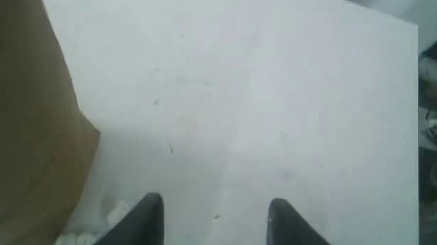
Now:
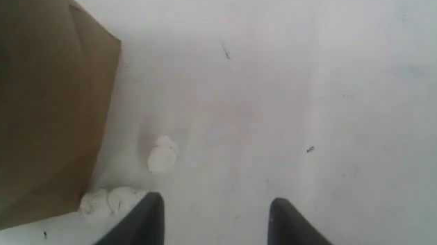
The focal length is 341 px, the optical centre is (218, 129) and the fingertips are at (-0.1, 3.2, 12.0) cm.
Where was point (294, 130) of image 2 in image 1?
[208, 203]
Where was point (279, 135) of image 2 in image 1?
[198, 205]
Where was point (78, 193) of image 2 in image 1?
[56, 234]
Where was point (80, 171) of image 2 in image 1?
[62, 218]
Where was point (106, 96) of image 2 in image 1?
[87, 170]
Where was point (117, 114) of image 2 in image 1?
[91, 182]
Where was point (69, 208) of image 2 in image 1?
[48, 244]
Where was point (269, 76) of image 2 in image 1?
[197, 167]
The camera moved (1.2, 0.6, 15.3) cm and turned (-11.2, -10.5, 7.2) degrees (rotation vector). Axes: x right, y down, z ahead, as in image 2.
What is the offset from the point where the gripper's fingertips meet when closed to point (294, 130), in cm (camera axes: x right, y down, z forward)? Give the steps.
Same point in image 1: (208, 203)
Lens distortion: small
Corrected for the turn = (208, 203) rotated by (11.2, 10.5, -7.2) degrees = (276, 132)
Disparity in x = 276 - 294 = -18 px
Pixels from centre = 276 - 218 = 58 px
Depth = (focal length · move right - pixels from centre · move ahead) / disparity = (341 · 1.2 - 58 · 15.3) / (-18) = (409.2 - 887.4) / (-18) = -478.2 / (-18) = 26.6 cm
Right of the camera = (x - centre x) · depth / focal length = (294 - 218) · 26.6 / 341 = 5.9 cm
Down from the camera = (y - centre y) · depth / focal length = (130 - 129) · 26.6 / 341 = 0.1 cm
Offset = (right, down, depth) - fingertips = (5.9, 0.1, 26.6) - (-0.1, 3.2, 12.0) = (6.0, -3.1, 14.6) cm
Would closing now pinch that exact spot? no
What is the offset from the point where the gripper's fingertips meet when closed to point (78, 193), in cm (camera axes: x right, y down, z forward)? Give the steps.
Same point in image 1: (56, 234)
Lens distortion: small
Corrected for the turn = (56, 234) rotated by (11.2, 10.5, -7.2) degrees = (141, 174)
Disparity in x = 141 - 78 = 63 px
Pixels from centre = 141 - 218 = -77 px
Depth = (focal length · move right - pixels from centre · move ahead) / disparity = (341 · 1.2 - (-77) · 15.3) / 63 = (409.2 - (-1178.1)) / 63 = 1587.3 / 63 = 25.2 cm
Right of the camera = (x - centre x) · depth / focal length = (78 - 218) · 25.2 / 341 = -10.3 cm
Down from the camera = (y - centre y) · depth / focal length = (193 - 129) · 25.2 / 341 = 4.7 cm
Offset = (right, down, depth) - fingertips = (-10.3, 4.7, 25.2) - (-0.1, 3.2, 12.0) = (-10.2, 1.5, 13.2) cm
Would closing now pinch that exact spot? no
